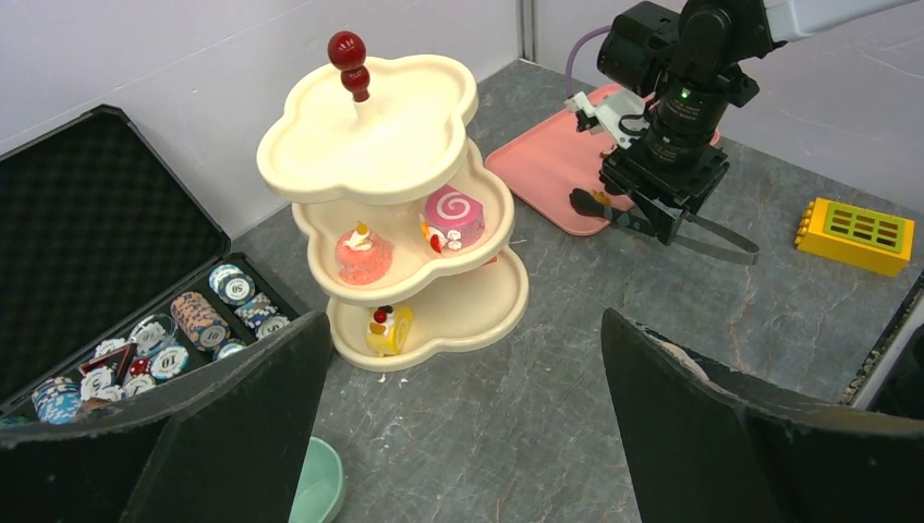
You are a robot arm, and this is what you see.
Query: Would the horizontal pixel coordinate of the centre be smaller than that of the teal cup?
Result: No.
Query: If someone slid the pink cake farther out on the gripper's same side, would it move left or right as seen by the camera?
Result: Left.
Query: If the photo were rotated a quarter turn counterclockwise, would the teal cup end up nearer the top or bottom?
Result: Bottom.
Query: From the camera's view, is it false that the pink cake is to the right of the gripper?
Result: Yes.
